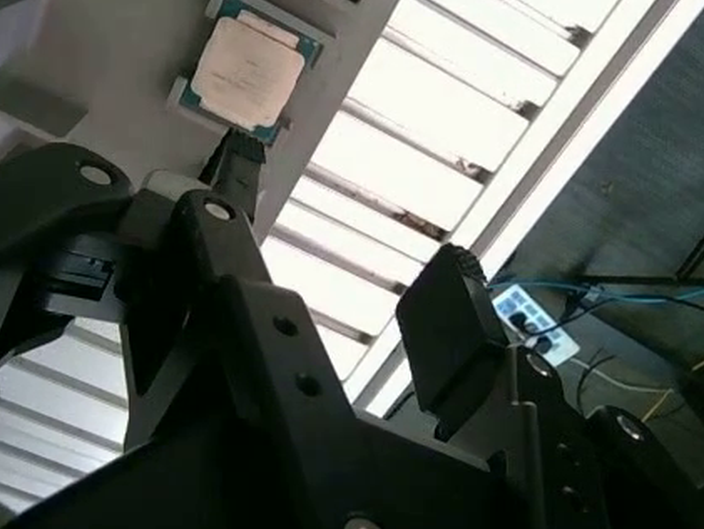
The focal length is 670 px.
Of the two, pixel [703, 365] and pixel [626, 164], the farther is pixel [703, 365].
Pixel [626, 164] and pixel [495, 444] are 127.9 cm apart.
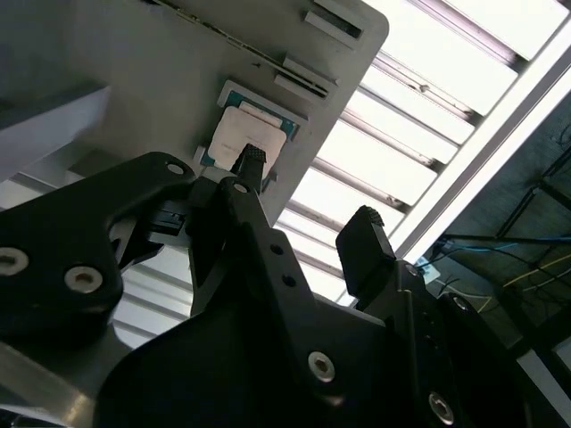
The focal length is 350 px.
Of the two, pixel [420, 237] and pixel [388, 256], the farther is pixel [420, 237].
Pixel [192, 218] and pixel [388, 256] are 7.2 cm apart.
